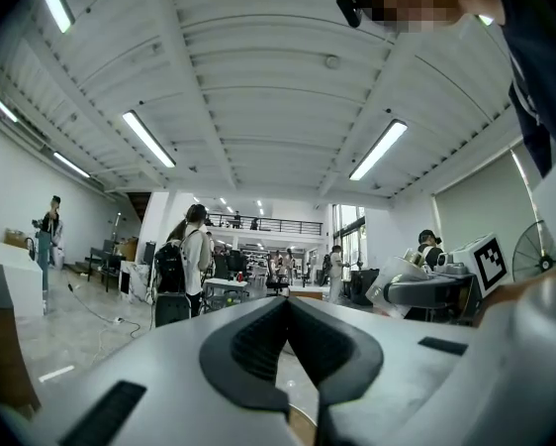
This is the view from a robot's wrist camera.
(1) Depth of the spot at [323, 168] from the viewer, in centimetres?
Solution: 267.0 cm
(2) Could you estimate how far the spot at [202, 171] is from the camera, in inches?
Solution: 120.0 in
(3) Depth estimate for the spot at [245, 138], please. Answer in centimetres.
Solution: 209.0 cm
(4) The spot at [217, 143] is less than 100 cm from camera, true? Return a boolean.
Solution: false
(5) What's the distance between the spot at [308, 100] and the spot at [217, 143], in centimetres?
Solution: 145.2 cm
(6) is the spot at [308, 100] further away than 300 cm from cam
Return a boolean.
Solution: false
